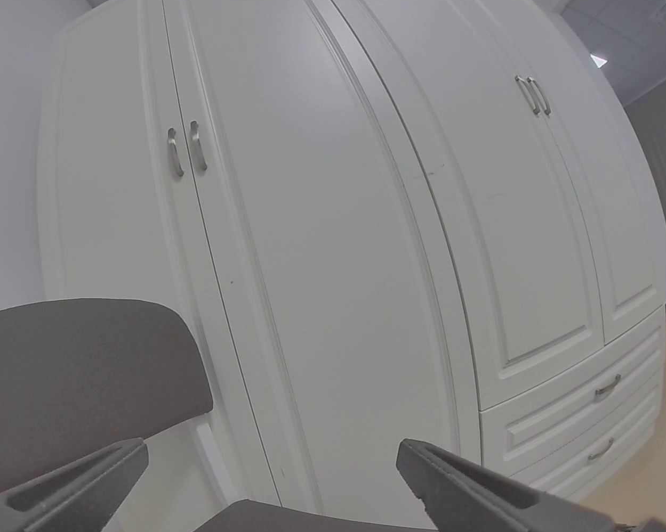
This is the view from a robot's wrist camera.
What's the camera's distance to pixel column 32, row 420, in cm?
Pixel column 32, row 420 sits about 14.4 cm away.

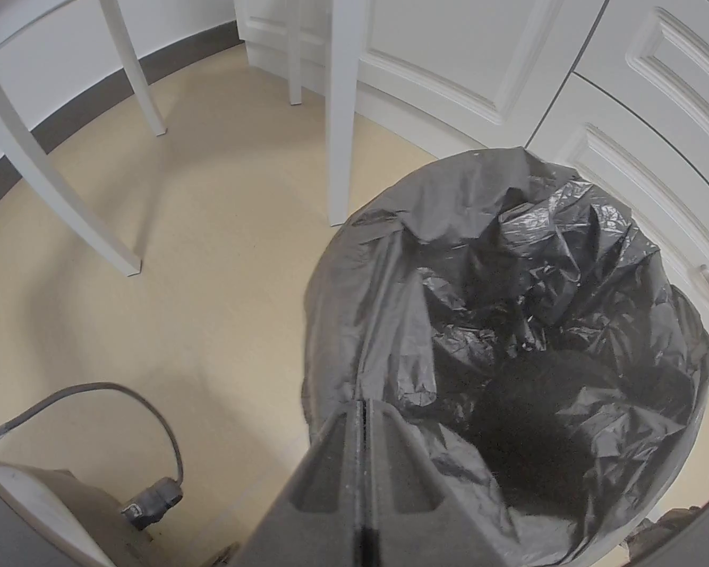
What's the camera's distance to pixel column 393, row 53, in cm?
Pixel column 393, row 53 sits about 38.2 cm away.

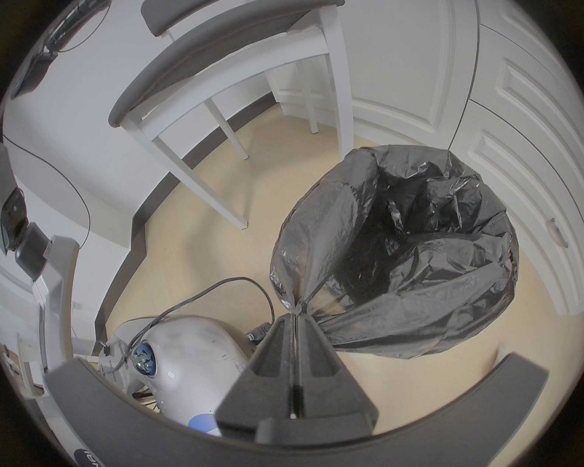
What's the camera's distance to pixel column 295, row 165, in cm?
Pixel column 295, row 165 sits about 54.8 cm away.

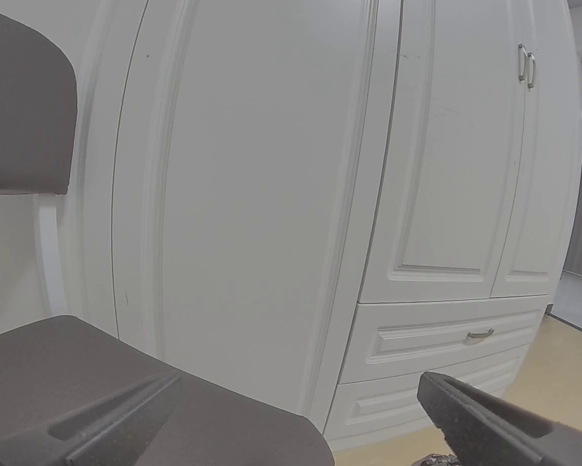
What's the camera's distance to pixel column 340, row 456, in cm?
Pixel column 340, row 456 sits about 52.8 cm away.

